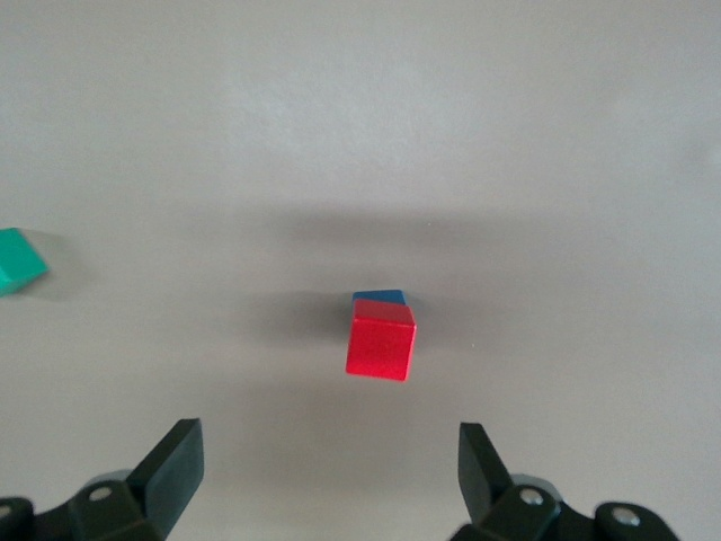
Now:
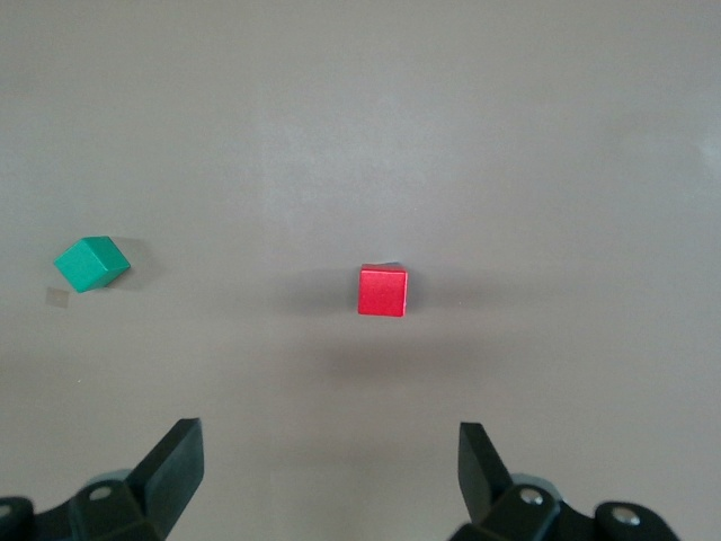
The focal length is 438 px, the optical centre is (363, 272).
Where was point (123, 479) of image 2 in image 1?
on the gripper
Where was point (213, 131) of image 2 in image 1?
[162, 96]
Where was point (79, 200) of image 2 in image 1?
out of view
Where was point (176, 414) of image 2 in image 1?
[112, 450]
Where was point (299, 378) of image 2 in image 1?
[266, 419]
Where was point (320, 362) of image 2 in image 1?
[294, 402]
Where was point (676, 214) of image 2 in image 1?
out of view
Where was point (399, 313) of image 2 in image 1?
[401, 377]
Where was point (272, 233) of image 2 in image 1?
[239, 241]
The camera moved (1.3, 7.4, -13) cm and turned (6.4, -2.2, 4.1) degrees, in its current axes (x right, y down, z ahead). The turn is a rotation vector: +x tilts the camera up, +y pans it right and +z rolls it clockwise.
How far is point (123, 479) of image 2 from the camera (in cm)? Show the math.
Match in image 1: it moves with the camera, so can't triangulate
Depth ≈ 11.5 cm
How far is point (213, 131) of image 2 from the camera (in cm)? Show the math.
Match in image 1: (162, 96)
Lens distortion: small
Corrected for the turn = (162, 96) rotated by (-6.4, 2.2, -4.1) degrees = (179, 166)
Shift in y = 166 − 131 = 35 px
Pixels from centre = 166 − 272 = -106 px
Depth = (focal length × move down − pixels from centre × move ahead) / shift = (438 × 7.4 − (-106) × (-13)) / 35 = (3241.2 − 1378) / 35 = 1863.2 / 35 = 53.2 cm
